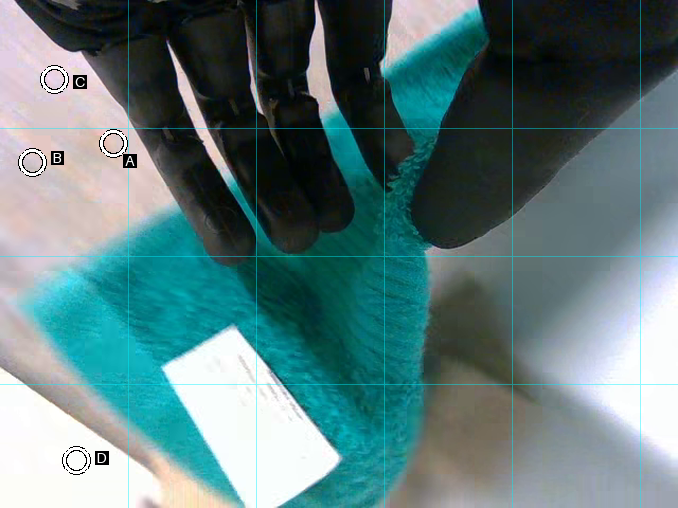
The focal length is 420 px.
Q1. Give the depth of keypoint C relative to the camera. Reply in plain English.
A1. The camera is 21.9 in from keypoint C.

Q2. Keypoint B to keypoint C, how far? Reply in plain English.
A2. Close to 4.6 in.

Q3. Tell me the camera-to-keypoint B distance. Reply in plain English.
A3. I'd estimate 22.1 in.

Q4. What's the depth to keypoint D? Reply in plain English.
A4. About 21.9 in from the camera.

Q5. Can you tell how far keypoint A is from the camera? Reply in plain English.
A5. That's 22.9 in.

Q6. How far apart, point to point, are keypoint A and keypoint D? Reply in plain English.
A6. It comes to 17.3 in.

